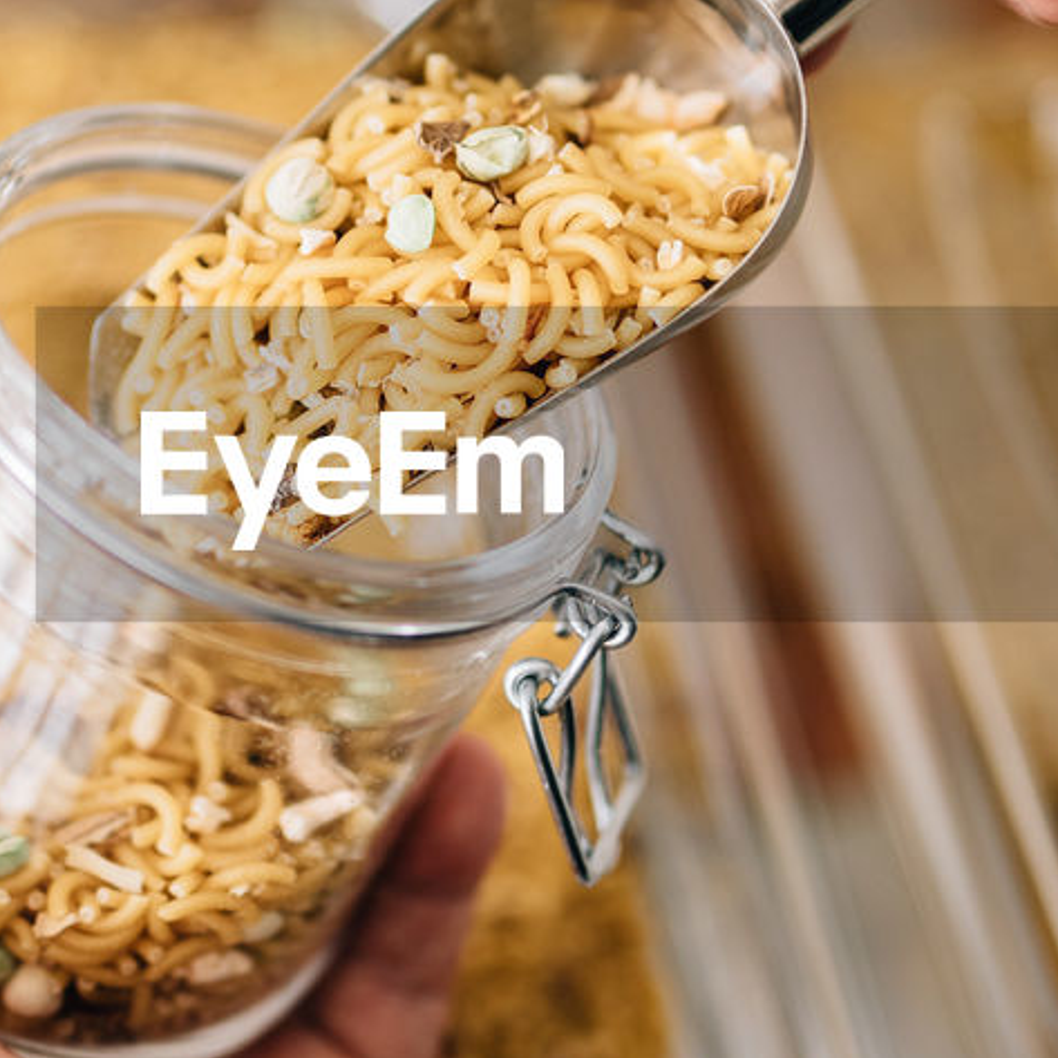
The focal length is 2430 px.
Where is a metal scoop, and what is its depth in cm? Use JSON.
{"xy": [593, 41], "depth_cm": 34.9}
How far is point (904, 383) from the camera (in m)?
0.489
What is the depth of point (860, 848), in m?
0.444
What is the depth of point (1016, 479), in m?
0.487
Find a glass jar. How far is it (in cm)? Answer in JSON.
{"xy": [68, 613], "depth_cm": 31.1}
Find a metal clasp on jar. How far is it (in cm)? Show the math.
Pixel: (589, 705)
Edge pixels: (580, 875), (609, 513)
Span in pixels = √((609 − 580)² + (875 − 513)²) = 363 px
True span ≈ 5.0 cm
Distance = focal length × true span ÷ span in pixels = 2430 × 5.0 ÷ 363 = 33.5 cm
